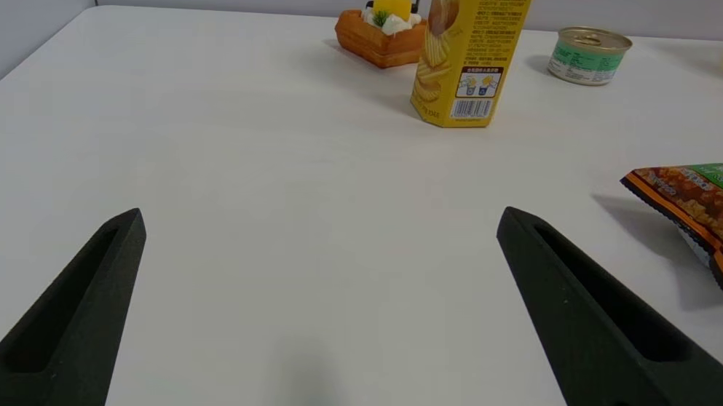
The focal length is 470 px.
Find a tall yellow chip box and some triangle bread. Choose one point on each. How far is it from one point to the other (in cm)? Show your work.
Tall yellow chip box: at (467, 49), depth: about 34.0 cm
Triangle bread: at (378, 37), depth: about 45.5 cm
Offset across the image: about 7.4 cm
Depth offset = 45.5 - 34.0 = 11.5 cm
Total distance = sqrt(offset across the image^2 + depth offset^2) = sqrt(7.4^2 + 11.5^2) = 13.7 cm
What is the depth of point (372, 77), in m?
0.454
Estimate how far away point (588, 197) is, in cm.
31.5
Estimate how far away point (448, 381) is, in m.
0.203
